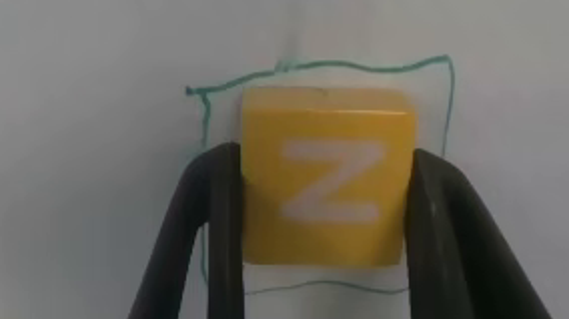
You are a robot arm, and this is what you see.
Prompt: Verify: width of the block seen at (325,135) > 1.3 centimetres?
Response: yes

